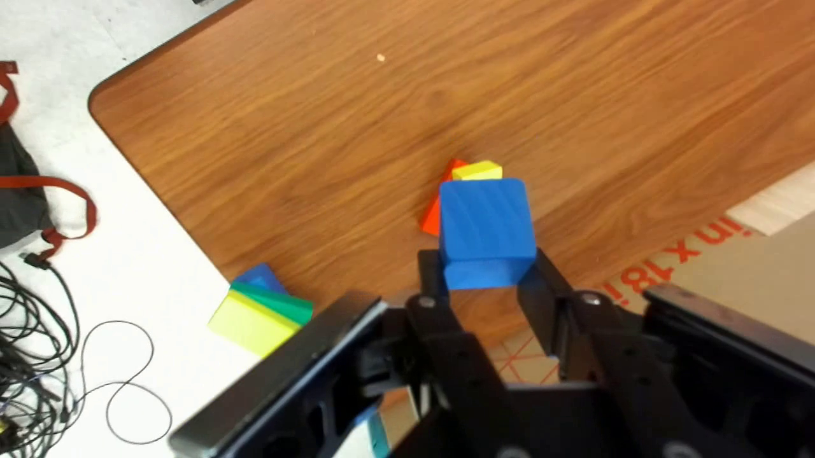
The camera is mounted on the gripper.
Query: Bucketing x into two bins where bin 0 is the right half, which does the yellow block at (244, 322) fall in, column 0 or column 1?
Result: Column 1
Query: Would `dist(the yellow block at (244, 322)) < dist(the blue block at (488, 247))` evaluate to true, with dist measured from the camera?
Result: No
Query: In the OpenGL convention, where the camera looks down the negative z axis, which object has a z value nearer to zero, the blue block at (488, 247) or the green block at (293, 307)?
Result: The blue block
Query: Measuring distance in pixels from the image's bottom edge, which of the yellow block at (244, 322) or the blue block at (488, 247) is farther?
Result: The blue block
